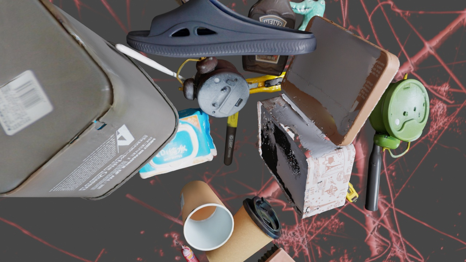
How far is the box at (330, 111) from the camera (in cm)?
50.9
